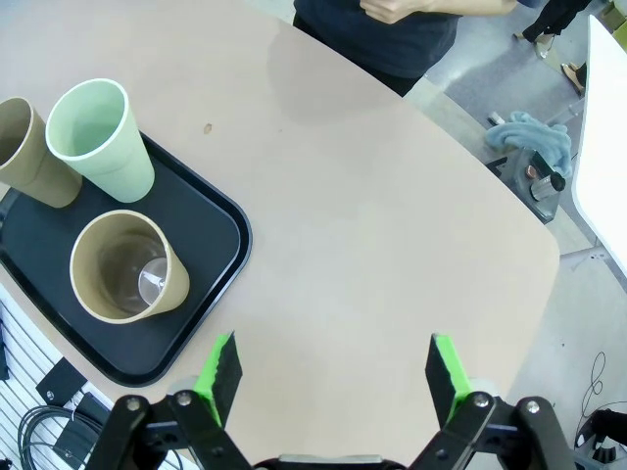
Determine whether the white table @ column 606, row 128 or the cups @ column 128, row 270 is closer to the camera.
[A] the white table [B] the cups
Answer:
B
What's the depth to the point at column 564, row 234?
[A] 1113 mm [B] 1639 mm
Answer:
B
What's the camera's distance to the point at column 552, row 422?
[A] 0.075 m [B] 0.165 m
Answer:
A
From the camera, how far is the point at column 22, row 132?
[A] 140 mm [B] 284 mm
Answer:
B
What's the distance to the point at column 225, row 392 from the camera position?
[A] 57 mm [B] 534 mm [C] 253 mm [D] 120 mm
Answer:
D
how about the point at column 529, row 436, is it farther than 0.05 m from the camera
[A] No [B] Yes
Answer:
B
